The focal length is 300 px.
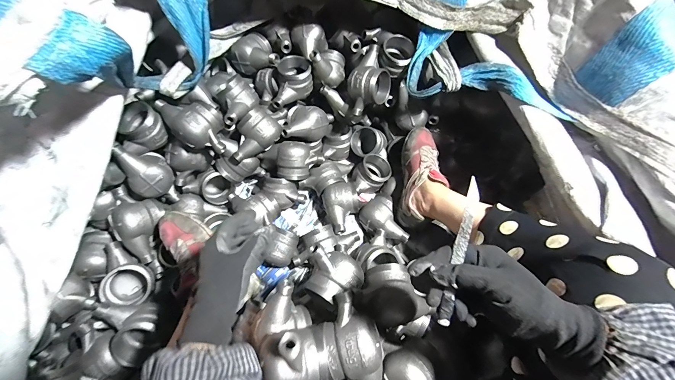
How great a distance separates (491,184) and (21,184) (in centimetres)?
98.5

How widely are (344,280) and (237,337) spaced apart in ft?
0.72

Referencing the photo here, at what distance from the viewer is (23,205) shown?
0.50 meters

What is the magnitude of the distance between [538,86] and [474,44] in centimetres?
15.6

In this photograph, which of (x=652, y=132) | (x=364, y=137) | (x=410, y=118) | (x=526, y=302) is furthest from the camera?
(x=364, y=137)

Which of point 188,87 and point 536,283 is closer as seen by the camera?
point 536,283

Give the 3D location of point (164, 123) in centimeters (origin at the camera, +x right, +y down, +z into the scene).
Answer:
(-36.4, -14.0, 62.8)

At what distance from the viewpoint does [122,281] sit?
606 mm

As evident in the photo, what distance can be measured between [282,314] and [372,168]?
45.6 cm

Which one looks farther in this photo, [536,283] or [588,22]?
[588,22]

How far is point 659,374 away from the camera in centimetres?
24.9

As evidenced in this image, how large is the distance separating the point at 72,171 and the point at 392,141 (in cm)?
67.4

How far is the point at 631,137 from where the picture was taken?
450 mm

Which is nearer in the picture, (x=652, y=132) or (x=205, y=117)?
(x=652, y=132)

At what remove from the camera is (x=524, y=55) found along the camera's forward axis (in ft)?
1.87

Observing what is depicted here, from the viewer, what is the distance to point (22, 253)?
0.49 m

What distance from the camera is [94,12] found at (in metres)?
0.40

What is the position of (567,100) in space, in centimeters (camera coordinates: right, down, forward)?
(41.4, -16.2, 53.8)

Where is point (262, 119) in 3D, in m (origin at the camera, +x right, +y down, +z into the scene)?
(-0.165, -0.154, 0.656)

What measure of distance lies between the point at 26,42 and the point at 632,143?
0.80m

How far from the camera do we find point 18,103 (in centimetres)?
33.8

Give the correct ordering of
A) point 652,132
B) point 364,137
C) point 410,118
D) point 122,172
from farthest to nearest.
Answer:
point 364,137 → point 410,118 → point 122,172 → point 652,132

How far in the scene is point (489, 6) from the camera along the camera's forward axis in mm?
610
